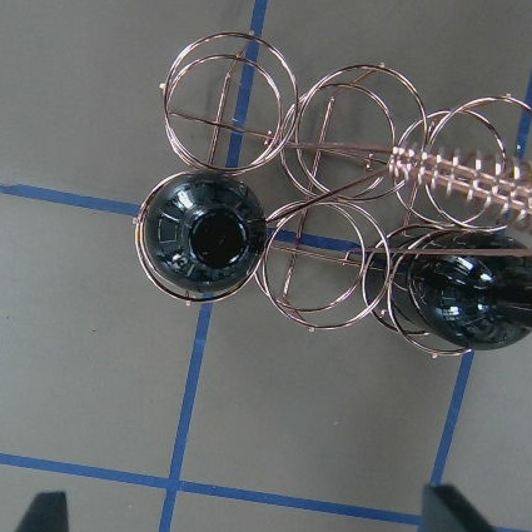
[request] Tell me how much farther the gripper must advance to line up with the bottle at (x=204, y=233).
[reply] 8.6 cm
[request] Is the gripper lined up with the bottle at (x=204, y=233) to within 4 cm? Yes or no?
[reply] No
